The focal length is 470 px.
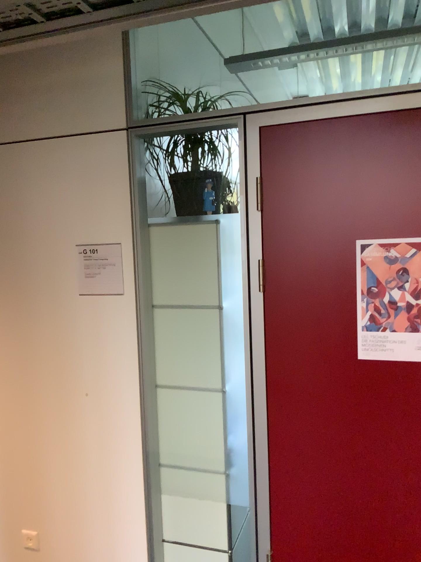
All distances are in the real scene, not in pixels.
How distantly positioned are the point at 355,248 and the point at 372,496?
891 mm

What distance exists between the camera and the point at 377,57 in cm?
244

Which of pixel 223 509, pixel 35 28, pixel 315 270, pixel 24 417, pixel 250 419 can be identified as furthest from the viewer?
pixel 24 417

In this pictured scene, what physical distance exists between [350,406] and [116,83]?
1522 millimetres

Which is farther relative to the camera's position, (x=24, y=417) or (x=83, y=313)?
(x=24, y=417)

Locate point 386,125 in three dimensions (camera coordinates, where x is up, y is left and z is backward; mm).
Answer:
(502, -592, -1562)

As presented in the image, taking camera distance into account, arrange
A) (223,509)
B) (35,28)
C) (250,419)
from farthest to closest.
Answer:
(223,509), (250,419), (35,28)

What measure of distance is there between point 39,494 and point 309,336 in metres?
1.45

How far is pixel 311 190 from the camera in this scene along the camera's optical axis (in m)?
1.65

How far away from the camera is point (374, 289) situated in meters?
1.61

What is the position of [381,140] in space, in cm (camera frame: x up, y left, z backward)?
(45, -58, -157)

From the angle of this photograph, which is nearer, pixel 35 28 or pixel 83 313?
pixel 35 28

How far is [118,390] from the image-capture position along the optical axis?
1.96 meters

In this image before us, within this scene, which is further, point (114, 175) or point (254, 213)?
point (114, 175)

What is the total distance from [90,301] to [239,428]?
80 cm

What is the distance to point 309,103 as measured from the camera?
162 cm

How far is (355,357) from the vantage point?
1652 millimetres

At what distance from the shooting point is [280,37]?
12.8 feet

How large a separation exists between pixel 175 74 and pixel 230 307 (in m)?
1.39

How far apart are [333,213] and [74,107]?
113cm

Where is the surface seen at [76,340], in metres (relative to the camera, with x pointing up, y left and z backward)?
(-0.28, 0.57, -2.01)

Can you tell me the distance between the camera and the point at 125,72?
1.85 m

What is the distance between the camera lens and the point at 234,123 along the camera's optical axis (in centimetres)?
177
